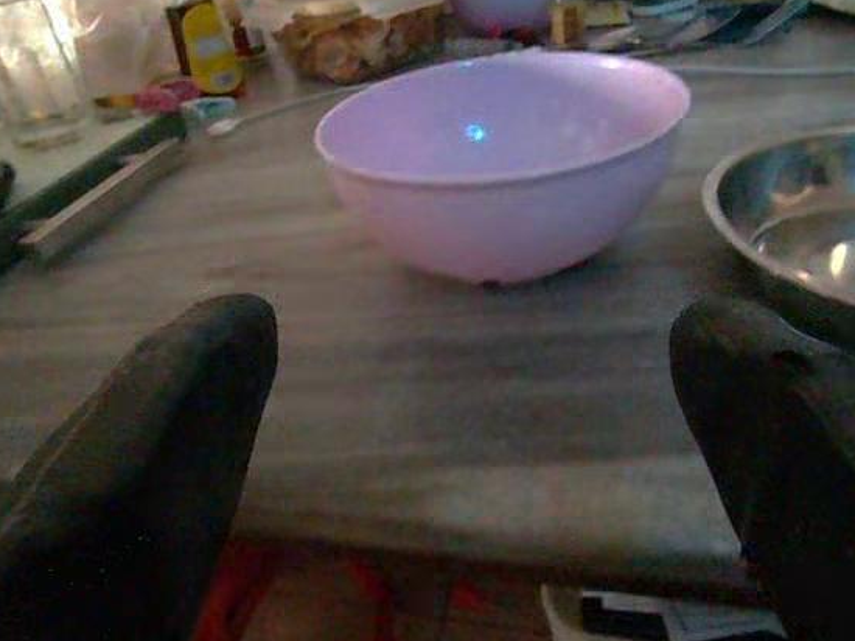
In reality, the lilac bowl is 12 cm wide.
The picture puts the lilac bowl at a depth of 30 cm.
